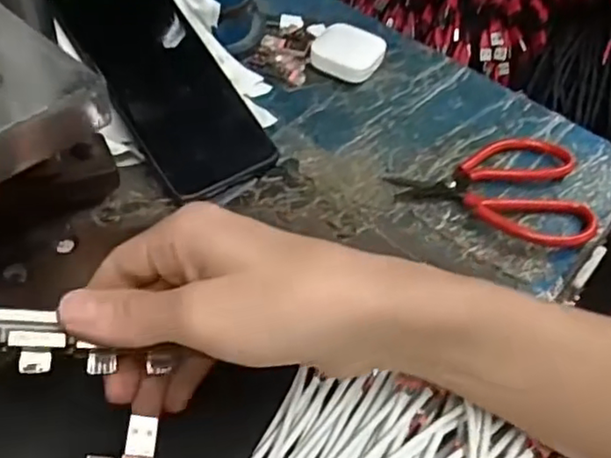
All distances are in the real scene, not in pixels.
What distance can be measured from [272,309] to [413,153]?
0.745ft

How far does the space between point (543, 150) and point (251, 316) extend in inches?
10.84

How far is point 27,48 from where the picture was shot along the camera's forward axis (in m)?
0.279

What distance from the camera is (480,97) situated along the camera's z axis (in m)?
0.480

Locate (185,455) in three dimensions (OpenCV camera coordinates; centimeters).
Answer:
(-5.8, 11.1, 31.1)

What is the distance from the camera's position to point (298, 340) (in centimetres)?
23.9

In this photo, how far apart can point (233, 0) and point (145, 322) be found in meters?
0.296

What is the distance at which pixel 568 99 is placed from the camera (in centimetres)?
62.4

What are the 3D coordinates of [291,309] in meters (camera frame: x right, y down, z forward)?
(-0.005, 0.030, 0.237)

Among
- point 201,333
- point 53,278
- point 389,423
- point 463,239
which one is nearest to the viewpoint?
point 201,333

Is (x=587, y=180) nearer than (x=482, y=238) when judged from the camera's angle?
No

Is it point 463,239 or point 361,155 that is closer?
point 463,239

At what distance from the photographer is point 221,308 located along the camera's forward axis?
0.774 feet

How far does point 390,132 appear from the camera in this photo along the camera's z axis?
1.449 ft

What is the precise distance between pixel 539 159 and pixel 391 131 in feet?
0.341

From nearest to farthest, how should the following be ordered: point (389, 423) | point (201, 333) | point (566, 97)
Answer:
point (201, 333) → point (389, 423) → point (566, 97)

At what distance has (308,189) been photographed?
398 mm

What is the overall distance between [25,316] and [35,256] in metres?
0.098

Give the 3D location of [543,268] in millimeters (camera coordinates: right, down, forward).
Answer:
(141, 24, 377)

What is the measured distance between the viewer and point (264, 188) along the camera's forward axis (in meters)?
0.395

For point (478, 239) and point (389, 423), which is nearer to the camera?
point (389, 423)

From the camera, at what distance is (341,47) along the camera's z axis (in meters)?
0.468

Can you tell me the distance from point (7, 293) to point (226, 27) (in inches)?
9.76
